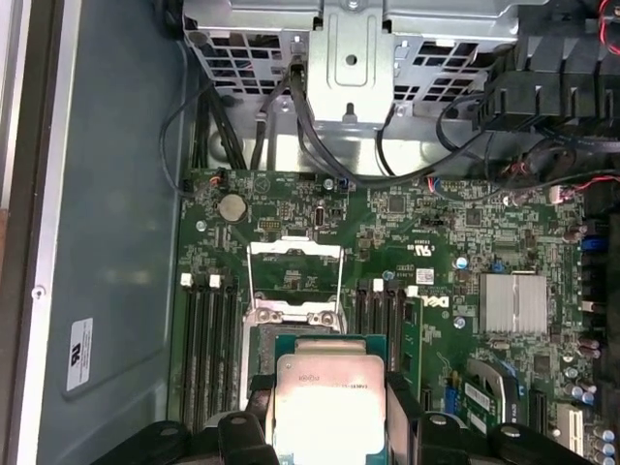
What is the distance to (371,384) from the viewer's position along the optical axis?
14.8 centimetres

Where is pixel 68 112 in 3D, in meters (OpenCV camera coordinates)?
(-0.090, -0.047, 0.143)

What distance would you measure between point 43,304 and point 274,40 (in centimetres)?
18.5

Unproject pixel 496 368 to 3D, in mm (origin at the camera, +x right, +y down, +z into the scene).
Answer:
(111, 78, 225)

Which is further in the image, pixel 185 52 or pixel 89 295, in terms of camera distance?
pixel 185 52

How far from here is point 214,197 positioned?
29.1 cm

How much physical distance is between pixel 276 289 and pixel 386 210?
0.100 metres

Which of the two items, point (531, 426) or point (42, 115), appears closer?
point (42, 115)

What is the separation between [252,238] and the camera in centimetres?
28.8

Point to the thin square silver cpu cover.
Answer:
(294,250)

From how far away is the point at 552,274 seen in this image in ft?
0.928

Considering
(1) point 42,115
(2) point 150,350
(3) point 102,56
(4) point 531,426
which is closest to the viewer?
(1) point 42,115

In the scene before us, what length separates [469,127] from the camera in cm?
30.9

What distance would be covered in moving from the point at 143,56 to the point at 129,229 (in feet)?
0.329

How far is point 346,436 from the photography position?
5.75 inches

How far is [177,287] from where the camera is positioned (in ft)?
0.930

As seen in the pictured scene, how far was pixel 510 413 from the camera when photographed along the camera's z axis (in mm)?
209

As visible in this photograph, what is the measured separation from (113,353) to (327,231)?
0.523ft
